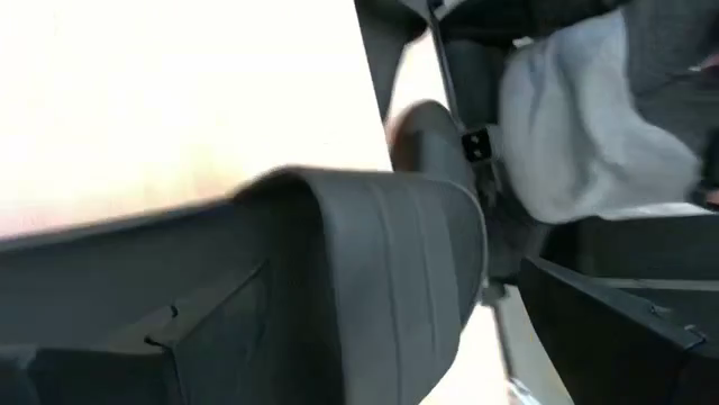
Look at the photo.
Operator: Along the optical axis, what's the offset from the spot at pixel column 610, row 297 to the spot at pixel column 56, row 160?
A) 4.3 inches B) 2.0 inches C) 0.4 inches D) 0.9 inches
Robot: B
Operator: Depth difference? the spot at pixel column 510, row 384 vs. the spot at pixel column 617, row 376.
A) 61.5 inches B) 15.8 inches C) 39.1 inches D) 24.8 inches
Robot: B
Operator: I need to know if the spot at pixel column 30, row 61 is closer than 2 inches to the camera.
A) Yes B) No
Robot: B
Operator: Guess how far the spot at pixel column 434, row 161 is from the lens.
A) 35.1 inches B) 22.8 inches C) 14.9 inches D) 53.9 inches
Robot: C
Operator: How much is the distance from the spot at pixel column 617, row 376 to the spot at pixel column 30, row 61?
A) 4.7 inches B) 7.8 inches
Robot: B
Operator: From the spot at pixel column 56, row 160, how far is the spot at pixel column 434, row 161?
A) 23.6 inches B) 12.2 inches C) 45.4 inches
Robot: B
Operator: How far away does the spot at pixel column 382, row 56 sit from the point where this was shot?
A) 15.4 inches B) 3.6 inches C) 31.7 inches D) 7.4 inches
Robot: A
Operator: What distance separates the spot at pixel column 610, row 297 from the spot at pixel column 382, row 56?
A) 28.8 inches B) 14.3 inches
Robot: B
